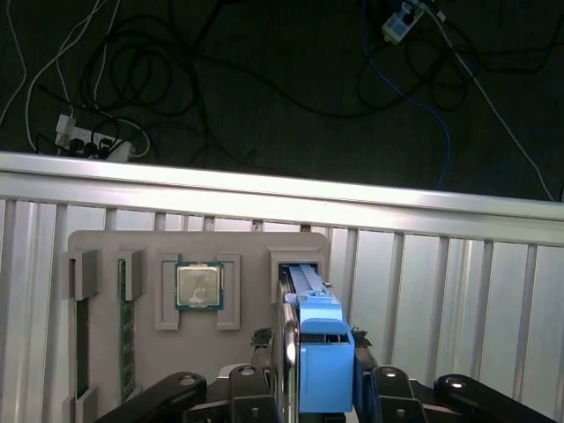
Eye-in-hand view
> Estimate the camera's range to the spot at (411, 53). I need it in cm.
Roughly 112 centimetres from the viewpoint.
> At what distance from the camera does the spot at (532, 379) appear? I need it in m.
Estimated at 0.30 metres.
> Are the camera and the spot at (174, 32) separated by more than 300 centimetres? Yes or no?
No
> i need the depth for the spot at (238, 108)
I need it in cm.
110 centimetres from the camera.
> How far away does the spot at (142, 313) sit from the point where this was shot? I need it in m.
It's 0.28 metres away.
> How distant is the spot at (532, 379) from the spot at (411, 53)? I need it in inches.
Around 42 inches.
